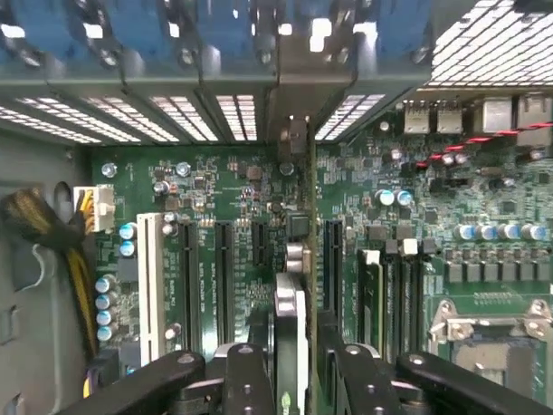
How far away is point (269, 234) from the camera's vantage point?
20.4 centimetres

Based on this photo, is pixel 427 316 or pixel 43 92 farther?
pixel 427 316

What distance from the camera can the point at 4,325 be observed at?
0.14 metres

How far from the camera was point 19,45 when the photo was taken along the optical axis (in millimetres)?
90

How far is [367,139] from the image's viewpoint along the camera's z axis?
0.676 feet

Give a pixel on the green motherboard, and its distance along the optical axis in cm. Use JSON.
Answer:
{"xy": [217, 188], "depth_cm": 20.3}

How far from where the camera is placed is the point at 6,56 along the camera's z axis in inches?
3.52

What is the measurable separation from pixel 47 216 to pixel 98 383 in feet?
0.32

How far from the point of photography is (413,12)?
82 mm

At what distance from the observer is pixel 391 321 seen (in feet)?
0.68

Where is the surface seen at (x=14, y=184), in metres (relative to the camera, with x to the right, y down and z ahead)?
(-0.111, -0.010, 0.147)

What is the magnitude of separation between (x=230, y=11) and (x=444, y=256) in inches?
7.21

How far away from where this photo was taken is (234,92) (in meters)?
0.11

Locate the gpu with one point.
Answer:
[300,292]

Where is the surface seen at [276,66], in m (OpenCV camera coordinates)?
(0.000, -0.038, 0.096)

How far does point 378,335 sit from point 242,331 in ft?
0.25

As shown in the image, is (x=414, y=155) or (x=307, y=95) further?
(x=414, y=155)

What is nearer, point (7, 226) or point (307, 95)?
point (307, 95)

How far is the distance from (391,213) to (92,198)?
162 millimetres
